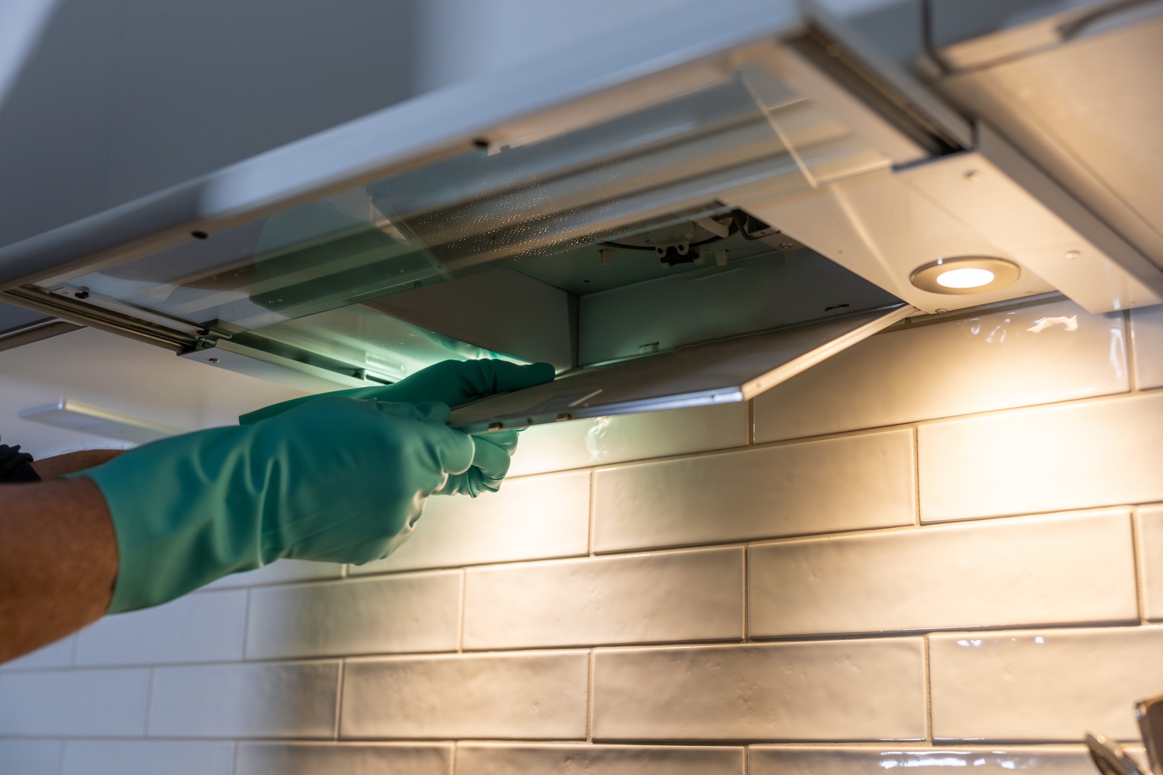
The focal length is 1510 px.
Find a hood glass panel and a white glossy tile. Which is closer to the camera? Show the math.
Hood glass panel: at (498, 211), depth ≈ 88.7 cm
White glossy tile: at (947, 576), depth ≈ 100.3 cm
Comparison: 88.7 < 100.3
Closer to the camera: hood glass panel
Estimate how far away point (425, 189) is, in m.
0.864
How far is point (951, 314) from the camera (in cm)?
103.6
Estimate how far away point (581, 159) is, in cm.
81.7
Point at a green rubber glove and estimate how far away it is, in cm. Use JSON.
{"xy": [275, 494], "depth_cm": 96.3}
